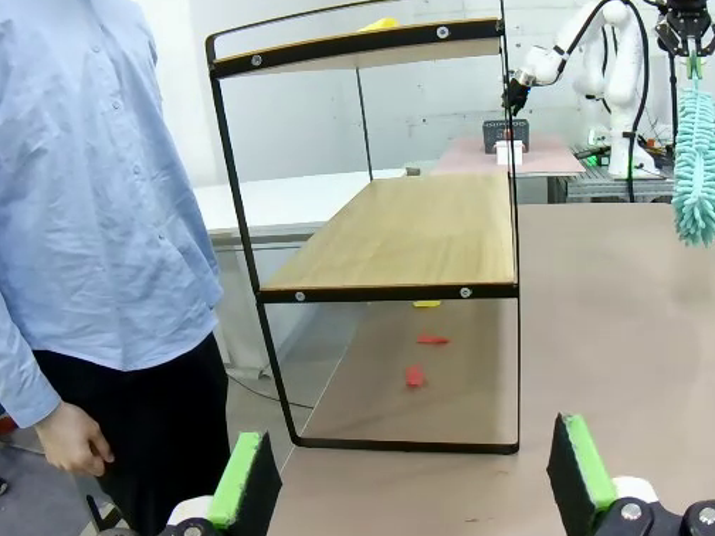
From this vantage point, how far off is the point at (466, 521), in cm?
About 34.1 cm from the camera.

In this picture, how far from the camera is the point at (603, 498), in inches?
I'd estimate 3.8 in.

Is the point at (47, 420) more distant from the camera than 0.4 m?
yes

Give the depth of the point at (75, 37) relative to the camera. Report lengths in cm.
52.0 cm or so.

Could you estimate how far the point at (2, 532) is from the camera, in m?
Its depth is about 1.333 m.

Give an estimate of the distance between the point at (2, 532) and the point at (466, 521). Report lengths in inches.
Around 72.3 in.

